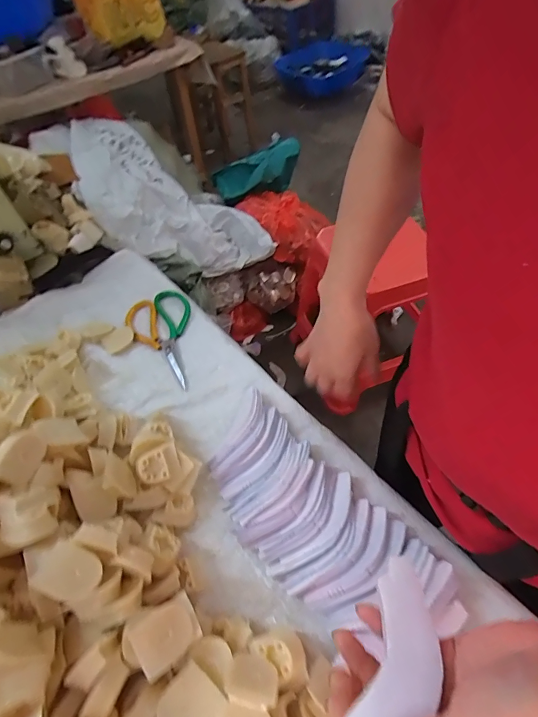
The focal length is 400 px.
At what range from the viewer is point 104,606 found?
1.068 feet

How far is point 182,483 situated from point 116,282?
0.428m

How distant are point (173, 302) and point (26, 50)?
1.247 m

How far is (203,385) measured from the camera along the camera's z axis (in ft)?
1.864

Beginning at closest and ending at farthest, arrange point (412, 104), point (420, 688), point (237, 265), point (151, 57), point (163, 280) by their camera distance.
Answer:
point (420, 688)
point (412, 104)
point (163, 280)
point (237, 265)
point (151, 57)

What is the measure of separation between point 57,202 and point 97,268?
0.231m

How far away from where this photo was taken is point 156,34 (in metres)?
1.635

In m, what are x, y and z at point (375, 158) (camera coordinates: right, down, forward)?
(0.094, -0.176, 0.356)

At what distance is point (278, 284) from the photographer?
1487 mm

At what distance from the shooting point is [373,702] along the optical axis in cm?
21.9

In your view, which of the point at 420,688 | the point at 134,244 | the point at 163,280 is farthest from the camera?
the point at 134,244

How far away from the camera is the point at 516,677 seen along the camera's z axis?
0.639 feet

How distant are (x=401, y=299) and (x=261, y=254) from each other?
0.527 m

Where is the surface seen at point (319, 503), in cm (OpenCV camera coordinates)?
(5.4, 15.3, 42.7)

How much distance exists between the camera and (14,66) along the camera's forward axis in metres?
1.267

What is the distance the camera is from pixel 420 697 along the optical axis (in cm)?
21.8

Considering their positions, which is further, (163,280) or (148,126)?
(148,126)

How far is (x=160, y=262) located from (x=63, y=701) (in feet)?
3.342

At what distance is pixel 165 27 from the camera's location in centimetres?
168.1

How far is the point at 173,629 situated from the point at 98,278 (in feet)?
1.904

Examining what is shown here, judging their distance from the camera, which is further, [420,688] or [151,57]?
[151,57]

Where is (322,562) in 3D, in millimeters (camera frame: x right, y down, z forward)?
(53, 200, 397)

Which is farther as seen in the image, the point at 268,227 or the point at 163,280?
the point at 268,227
